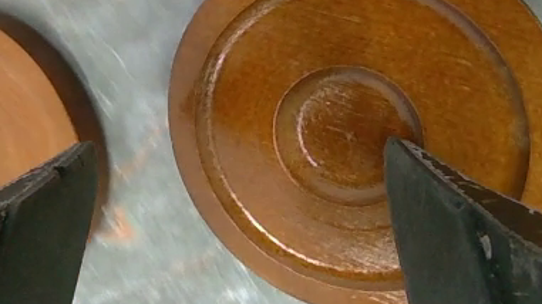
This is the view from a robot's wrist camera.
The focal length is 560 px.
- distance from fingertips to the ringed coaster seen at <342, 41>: 41mm
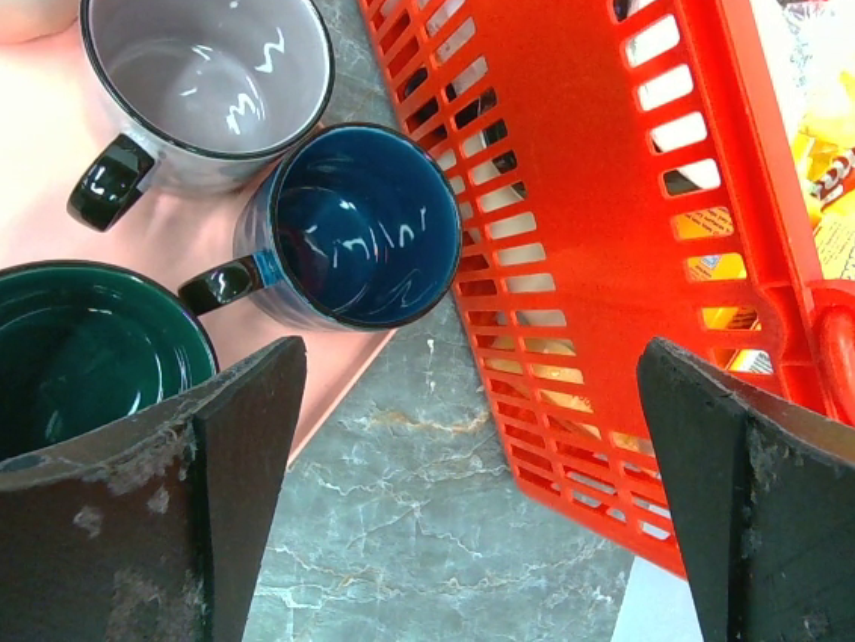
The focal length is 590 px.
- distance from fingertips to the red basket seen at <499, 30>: 160mm
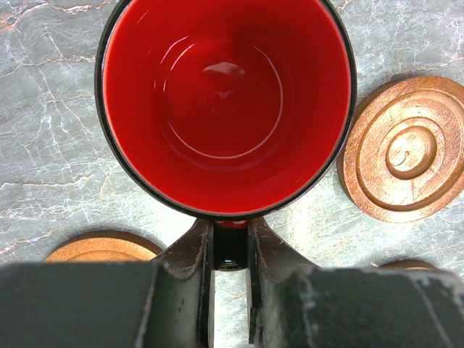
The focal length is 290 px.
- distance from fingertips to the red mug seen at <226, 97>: 64mm
